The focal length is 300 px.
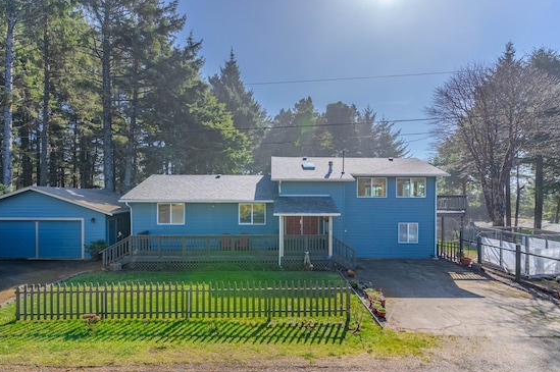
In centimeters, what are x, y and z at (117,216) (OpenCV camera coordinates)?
(-940, 176, 1732)

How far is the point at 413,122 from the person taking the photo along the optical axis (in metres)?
25.2

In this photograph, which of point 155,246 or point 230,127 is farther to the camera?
point 230,127

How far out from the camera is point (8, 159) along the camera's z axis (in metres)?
18.6

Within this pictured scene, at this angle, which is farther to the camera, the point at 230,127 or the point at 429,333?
the point at 230,127

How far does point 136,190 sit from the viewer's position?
16251 millimetres

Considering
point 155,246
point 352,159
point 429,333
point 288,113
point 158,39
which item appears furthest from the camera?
point 288,113

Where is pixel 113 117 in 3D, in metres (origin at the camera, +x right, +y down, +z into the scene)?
(-14.72, -6.05, 26.23)

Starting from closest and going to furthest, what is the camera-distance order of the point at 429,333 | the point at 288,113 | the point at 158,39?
the point at 429,333 → the point at 158,39 → the point at 288,113

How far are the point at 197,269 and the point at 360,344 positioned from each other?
362 inches

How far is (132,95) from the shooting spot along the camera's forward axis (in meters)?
26.4

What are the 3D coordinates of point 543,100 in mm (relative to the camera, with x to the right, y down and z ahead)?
(18528, -6065, 21841)

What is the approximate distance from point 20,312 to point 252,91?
142ft

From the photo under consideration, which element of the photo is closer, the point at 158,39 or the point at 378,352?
the point at 378,352

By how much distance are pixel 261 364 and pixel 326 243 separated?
9410 mm

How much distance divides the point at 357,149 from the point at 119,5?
112ft

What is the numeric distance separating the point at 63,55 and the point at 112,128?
6.59 metres

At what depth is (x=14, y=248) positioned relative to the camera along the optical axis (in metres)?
15.4

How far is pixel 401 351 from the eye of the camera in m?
6.61

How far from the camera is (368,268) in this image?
14486mm

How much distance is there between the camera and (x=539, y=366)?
619 cm

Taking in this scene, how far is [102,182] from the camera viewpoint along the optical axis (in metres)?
38.1

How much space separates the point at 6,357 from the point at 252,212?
36.8 ft
